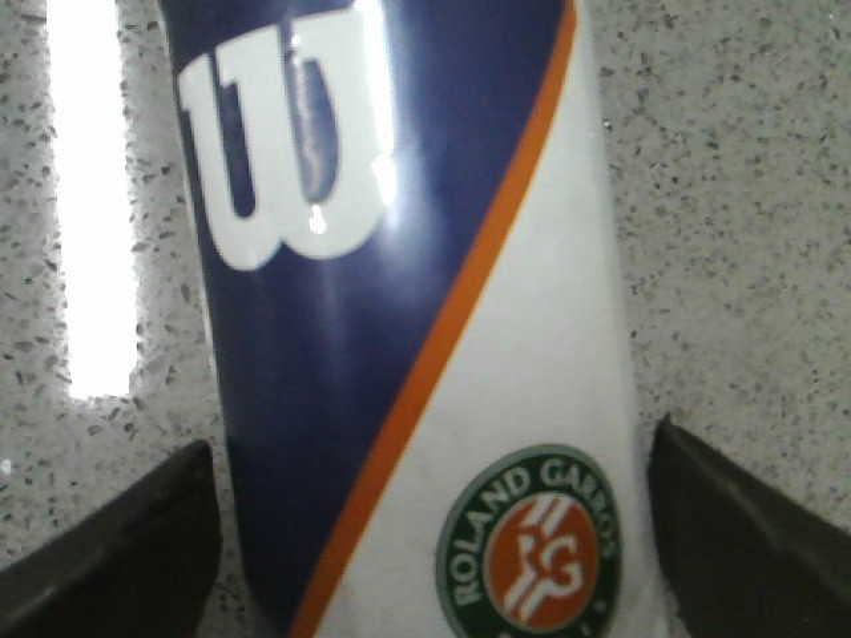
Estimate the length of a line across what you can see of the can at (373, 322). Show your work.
True span: about 6.1 cm
Endpoints: (213, 343), (620, 292)
Span in pixels = sqrt((620 - 213)^2 + (343 - 292)^2) = 410 px
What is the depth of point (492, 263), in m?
0.085
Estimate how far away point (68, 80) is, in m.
0.140
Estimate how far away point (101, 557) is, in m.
0.078
